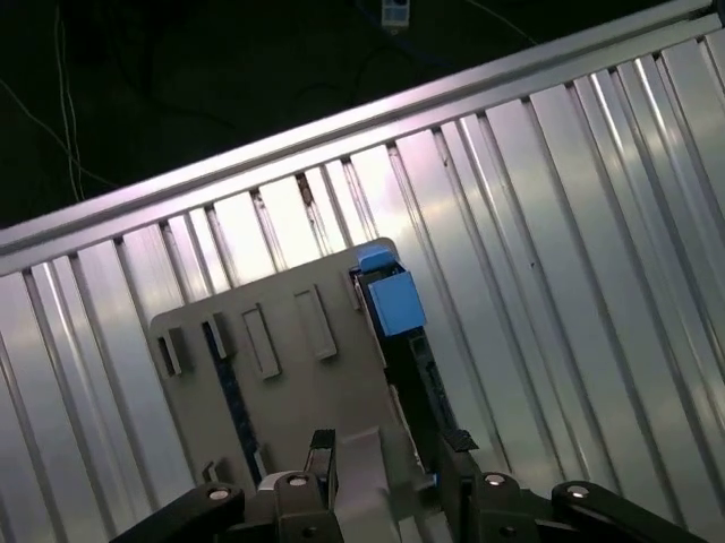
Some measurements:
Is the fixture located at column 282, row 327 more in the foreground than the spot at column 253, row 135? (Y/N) Y
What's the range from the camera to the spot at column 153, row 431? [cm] approx. 36 cm
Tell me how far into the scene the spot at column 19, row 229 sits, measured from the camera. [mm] approx. 369 mm
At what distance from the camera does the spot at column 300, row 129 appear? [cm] approx. 37 cm
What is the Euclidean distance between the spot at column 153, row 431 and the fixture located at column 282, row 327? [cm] approx. 14 cm
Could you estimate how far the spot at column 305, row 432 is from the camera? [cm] approx. 36 cm
